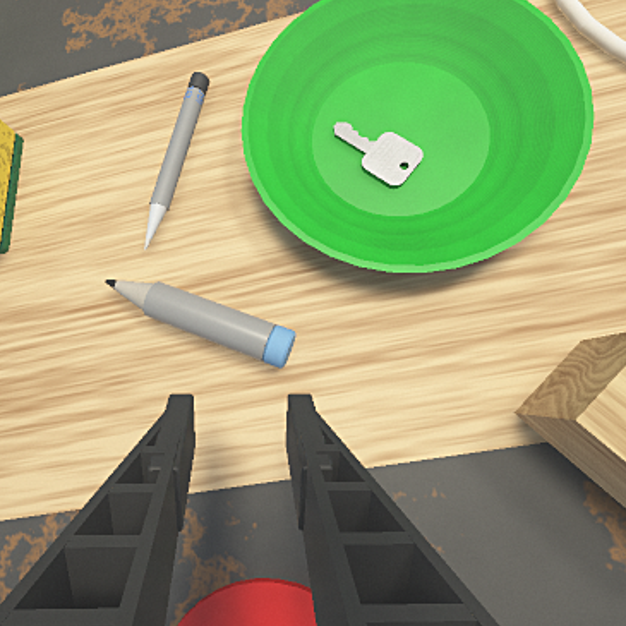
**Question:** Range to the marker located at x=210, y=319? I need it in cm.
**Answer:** 18.0 cm

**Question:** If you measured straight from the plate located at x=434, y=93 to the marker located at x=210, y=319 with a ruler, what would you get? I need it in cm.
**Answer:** 15.2 cm

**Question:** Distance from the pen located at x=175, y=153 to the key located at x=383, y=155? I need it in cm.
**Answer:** 10.1 cm

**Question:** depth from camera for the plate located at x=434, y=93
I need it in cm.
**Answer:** 21.2 cm

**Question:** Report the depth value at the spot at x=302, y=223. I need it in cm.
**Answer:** 18.4 cm

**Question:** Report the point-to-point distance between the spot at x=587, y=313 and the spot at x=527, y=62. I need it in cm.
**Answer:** 11.2 cm

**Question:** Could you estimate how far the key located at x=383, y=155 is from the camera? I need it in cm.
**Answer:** 20.3 cm

